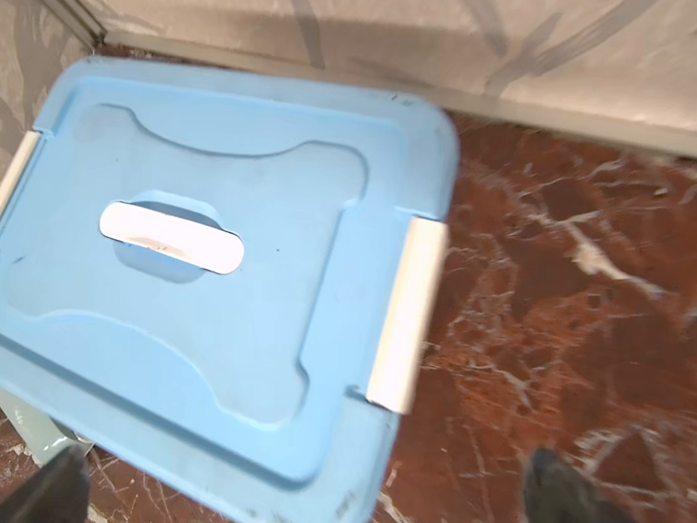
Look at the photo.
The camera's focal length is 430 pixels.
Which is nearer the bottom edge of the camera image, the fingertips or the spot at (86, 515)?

the spot at (86, 515)

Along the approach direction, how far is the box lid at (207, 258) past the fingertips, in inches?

6.7

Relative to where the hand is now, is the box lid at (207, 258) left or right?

left

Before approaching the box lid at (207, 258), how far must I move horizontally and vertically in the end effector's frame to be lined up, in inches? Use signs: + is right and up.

-2.1, -2.1

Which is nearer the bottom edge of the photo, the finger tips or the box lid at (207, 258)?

the finger tips

